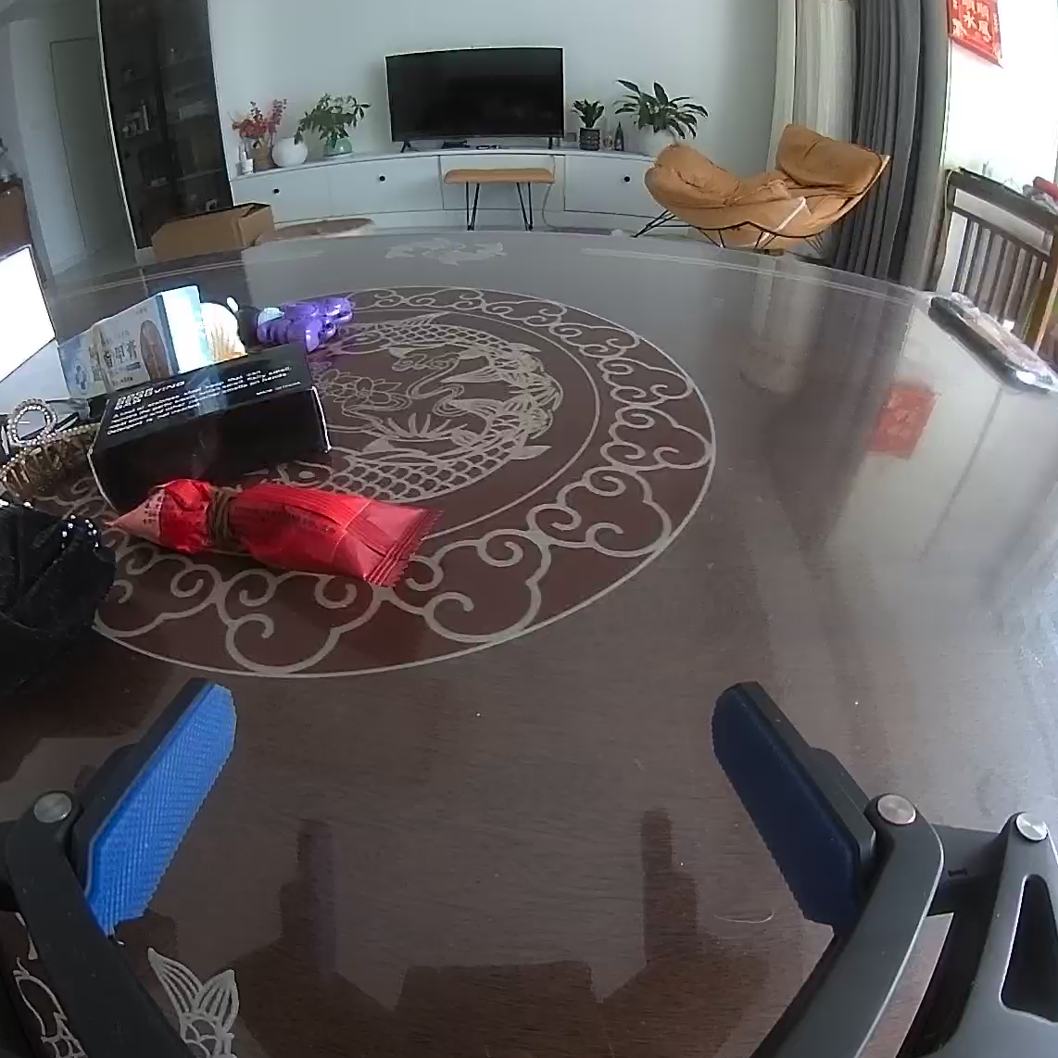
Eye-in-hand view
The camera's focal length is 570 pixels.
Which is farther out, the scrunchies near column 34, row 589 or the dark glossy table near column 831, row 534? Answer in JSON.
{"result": "dark glossy table"}
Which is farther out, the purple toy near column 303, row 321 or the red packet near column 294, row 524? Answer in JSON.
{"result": "purple toy"}
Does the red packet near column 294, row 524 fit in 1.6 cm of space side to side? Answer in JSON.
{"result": false}
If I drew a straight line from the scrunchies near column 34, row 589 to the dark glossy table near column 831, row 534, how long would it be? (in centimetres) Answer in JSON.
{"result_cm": 33.0}
